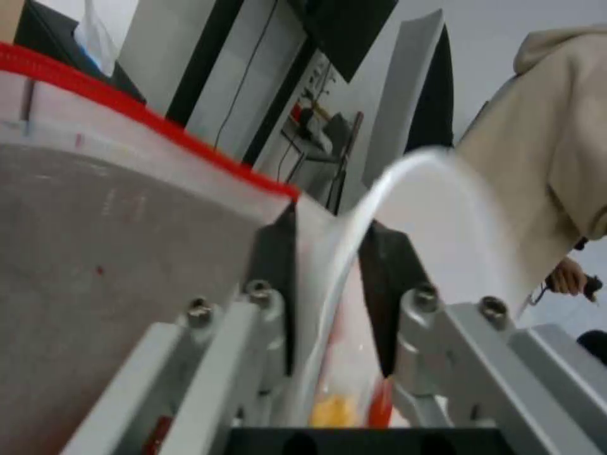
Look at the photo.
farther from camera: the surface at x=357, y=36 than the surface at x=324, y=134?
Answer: no
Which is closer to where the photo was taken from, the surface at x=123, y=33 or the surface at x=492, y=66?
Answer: Going with the surface at x=123, y=33.
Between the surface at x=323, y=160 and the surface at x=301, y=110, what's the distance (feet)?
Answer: Somewhere around 1 foot.
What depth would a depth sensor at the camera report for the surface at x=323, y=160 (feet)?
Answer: Approximately 7 feet.
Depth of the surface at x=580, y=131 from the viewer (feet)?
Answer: Close to 2 feet.
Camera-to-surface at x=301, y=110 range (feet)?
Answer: The camera is 6 feet from the surface at x=301, y=110.
